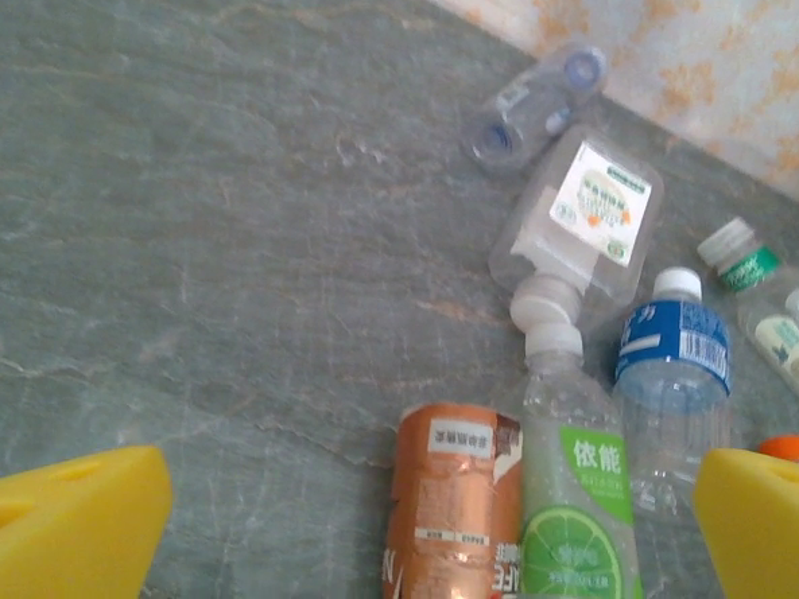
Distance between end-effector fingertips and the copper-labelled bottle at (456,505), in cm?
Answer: 13.3
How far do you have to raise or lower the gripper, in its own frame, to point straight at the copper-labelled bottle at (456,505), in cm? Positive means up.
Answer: -10.4
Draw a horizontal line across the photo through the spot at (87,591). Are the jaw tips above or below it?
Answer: above
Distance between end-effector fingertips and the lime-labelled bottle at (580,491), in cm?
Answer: 17.2
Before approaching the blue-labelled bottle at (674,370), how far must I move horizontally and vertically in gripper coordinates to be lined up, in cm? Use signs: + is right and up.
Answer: 13.6, -10.5
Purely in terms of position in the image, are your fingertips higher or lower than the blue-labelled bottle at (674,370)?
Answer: lower
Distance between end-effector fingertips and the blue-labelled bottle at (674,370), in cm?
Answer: 24.7
